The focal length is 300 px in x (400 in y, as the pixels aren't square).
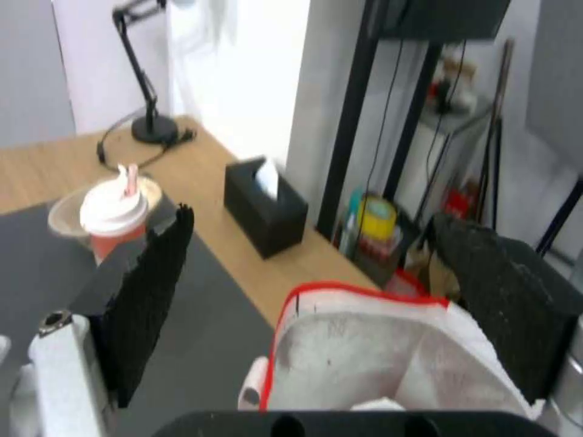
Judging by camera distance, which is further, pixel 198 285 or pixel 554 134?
pixel 554 134

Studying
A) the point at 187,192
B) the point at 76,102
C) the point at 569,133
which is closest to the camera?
the point at 187,192

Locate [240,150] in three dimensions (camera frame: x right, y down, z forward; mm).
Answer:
(-178, -174, 1017)

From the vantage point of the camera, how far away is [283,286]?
2.227 feet

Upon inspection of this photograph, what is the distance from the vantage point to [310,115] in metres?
0.868

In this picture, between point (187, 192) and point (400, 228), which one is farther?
point (400, 228)

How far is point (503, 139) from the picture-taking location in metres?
2.465

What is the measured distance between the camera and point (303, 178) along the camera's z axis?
0.969 meters

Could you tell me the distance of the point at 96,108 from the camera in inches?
48.93

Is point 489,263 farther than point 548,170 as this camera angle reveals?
No

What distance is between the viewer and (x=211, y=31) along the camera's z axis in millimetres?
992

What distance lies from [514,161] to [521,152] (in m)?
0.073

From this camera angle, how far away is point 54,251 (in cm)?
60.3

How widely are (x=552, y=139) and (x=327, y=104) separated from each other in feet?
4.655

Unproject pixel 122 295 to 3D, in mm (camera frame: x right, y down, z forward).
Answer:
(-42, 15, 73)

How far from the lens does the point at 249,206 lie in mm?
720

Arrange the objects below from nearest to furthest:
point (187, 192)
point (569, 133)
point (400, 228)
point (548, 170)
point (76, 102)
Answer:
point (187, 192) < point (400, 228) < point (76, 102) < point (569, 133) < point (548, 170)

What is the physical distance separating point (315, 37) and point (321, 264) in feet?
1.437

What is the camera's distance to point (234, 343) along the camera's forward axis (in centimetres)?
55.4

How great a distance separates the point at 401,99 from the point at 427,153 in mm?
613

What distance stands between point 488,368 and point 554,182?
9.052ft

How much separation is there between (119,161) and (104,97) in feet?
1.774

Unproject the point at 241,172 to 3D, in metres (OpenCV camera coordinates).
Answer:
(-0.135, -0.089, 0.777)
